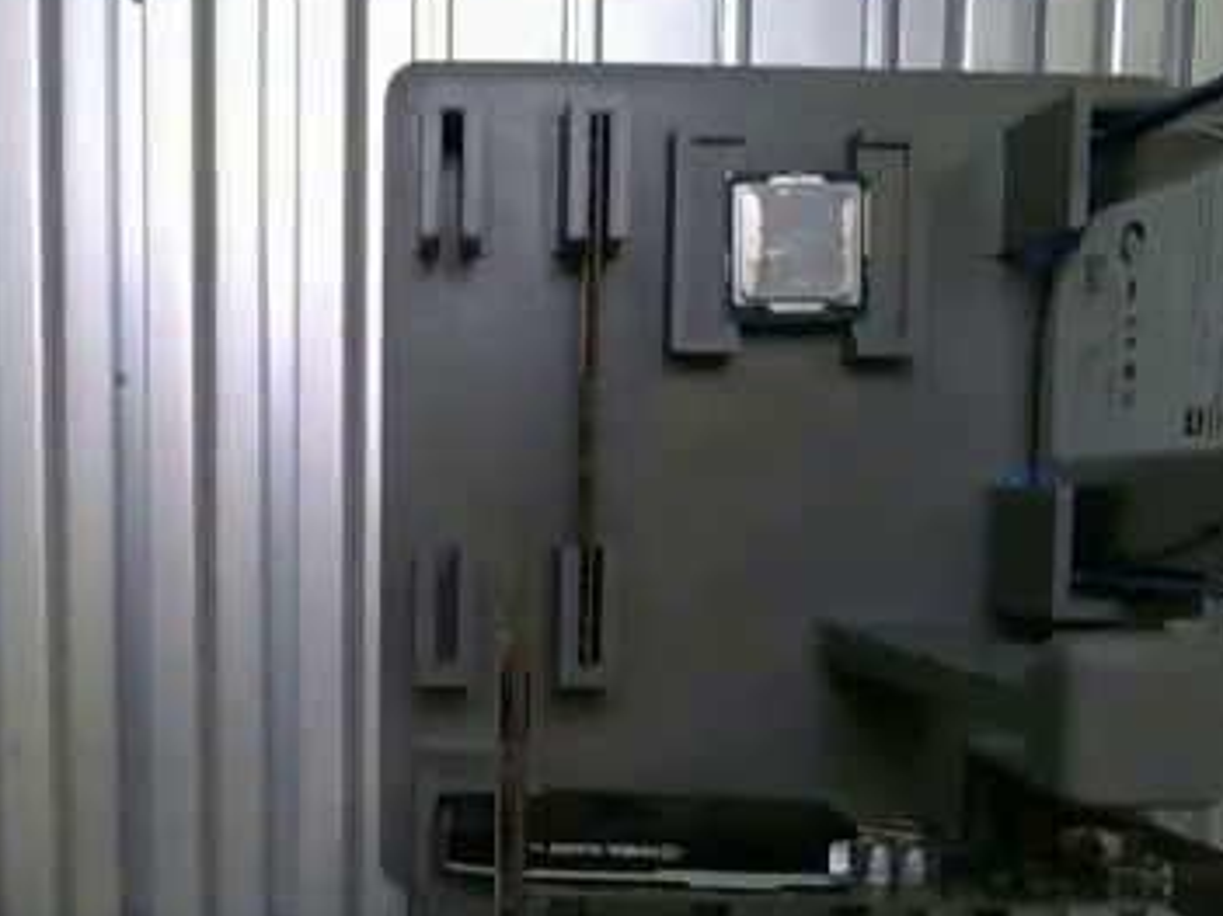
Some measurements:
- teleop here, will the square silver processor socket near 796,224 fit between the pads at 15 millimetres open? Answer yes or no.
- No.
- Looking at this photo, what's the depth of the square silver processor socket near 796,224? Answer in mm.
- Close to 339 millimetres.
